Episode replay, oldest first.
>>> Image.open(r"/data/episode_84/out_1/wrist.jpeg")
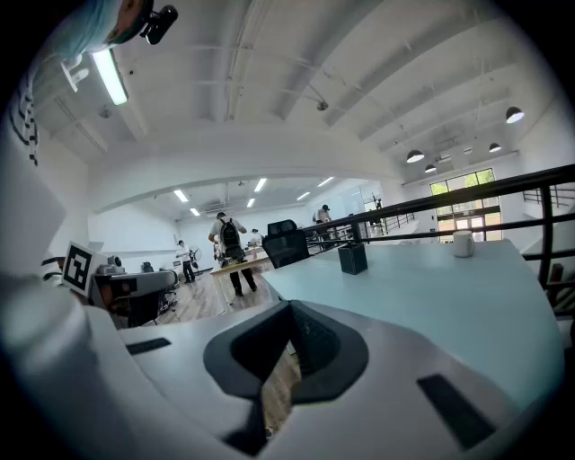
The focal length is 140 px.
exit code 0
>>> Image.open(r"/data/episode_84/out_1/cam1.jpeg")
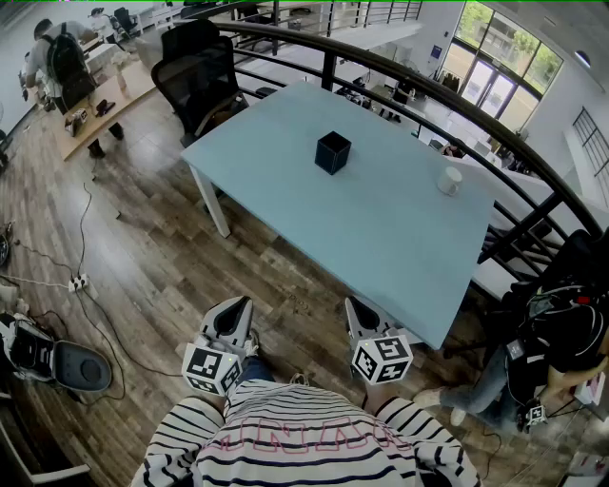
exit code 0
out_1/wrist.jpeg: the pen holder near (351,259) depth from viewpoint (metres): 0.56
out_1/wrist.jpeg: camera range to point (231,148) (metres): 2.38
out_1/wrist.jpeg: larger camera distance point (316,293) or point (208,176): point (208,176)
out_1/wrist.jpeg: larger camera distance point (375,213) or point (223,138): point (223,138)
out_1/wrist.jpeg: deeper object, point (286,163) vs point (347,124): point (347,124)
